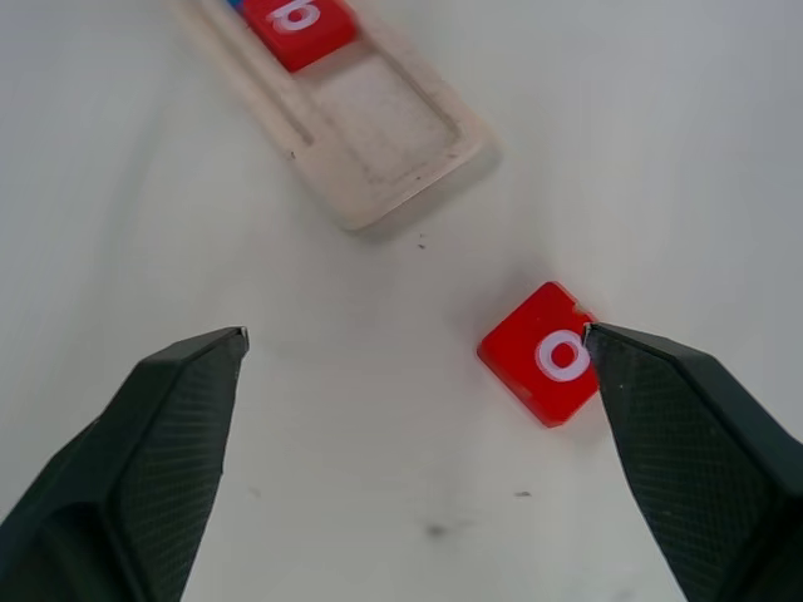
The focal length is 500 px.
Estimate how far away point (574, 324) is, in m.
0.161
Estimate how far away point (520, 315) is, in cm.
16.3
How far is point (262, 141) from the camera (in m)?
0.198
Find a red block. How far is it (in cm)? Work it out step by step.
Position in the image: (303, 30)
Edge pixels: (257, 35), (355, 35)
Size in pixels = 355 − 257 = 98 px
Real size ≈ 4.1 cm
Distance from the camera = focal length × real size ÷ size in pixels = 500 × 4.1 ÷ 98 = 20.9 cm
